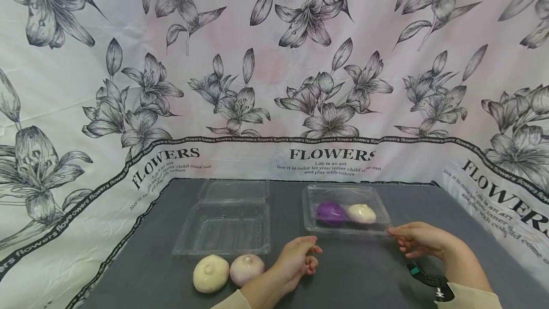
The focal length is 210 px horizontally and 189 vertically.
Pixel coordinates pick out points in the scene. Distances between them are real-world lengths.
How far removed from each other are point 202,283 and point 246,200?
273 millimetres

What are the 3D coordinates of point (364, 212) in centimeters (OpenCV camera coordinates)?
(26.5, 17.9, 58.4)

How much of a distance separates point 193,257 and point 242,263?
0.555 feet

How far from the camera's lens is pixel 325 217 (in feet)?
2.019

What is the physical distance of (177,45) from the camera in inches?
21.06

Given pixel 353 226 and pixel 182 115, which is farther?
pixel 182 115

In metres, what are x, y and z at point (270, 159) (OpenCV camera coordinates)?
(0.000, 0.017, 0.755)

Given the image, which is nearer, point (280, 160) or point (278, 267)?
point (278, 267)

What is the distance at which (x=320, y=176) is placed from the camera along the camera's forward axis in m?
0.787

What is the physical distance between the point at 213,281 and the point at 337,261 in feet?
0.998

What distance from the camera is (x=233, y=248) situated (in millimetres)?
551

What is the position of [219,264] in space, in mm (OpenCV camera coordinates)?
(-114, 271, 466)

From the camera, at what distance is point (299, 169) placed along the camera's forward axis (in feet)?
2.524

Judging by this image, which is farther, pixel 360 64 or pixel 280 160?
pixel 280 160

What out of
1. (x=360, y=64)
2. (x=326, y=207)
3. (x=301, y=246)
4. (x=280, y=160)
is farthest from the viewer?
(x=280, y=160)

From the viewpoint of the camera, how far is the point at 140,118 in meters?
0.600

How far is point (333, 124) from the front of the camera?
67.0 centimetres

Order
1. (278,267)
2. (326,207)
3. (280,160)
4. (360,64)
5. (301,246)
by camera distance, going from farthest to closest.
(280,160) → (326,207) → (360,64) → (301,246) → (278,267)

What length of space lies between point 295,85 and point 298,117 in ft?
0.357

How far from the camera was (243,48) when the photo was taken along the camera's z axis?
55.6cm

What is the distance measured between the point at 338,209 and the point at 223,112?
0.483 meters

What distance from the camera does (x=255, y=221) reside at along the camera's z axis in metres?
0.624

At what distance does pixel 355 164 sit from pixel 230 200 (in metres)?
0.462
